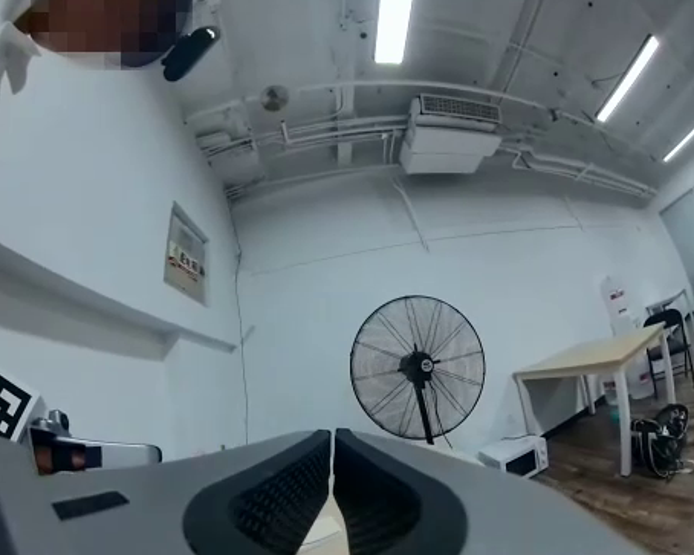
Query: Is the distance from the camera to the point at [439, 196] greater than the distance to the point at [491, 369]? True or false?
Result: True
Query: Which is closest to the camera between the point at [494, 184] and the point at [150, 144]?
Result: The point at [150, 144]
Query: The point at [410, 358] is how far from the point at [494, 184] in metres?
Result: Roughly 2.68 m
Query: Is the point at [410, 358] set back farther from the camera than the point at [205, 185]? True or false?
Result: False
Query: Could you estimate how far the point at [204, 231] is from the camera in metres?
Result: Roughly 1.58 m
Query: how far away is the point at [205, 185] from the point at [150, 144]
Measure in metres.
Result: Roughly 0.72 m
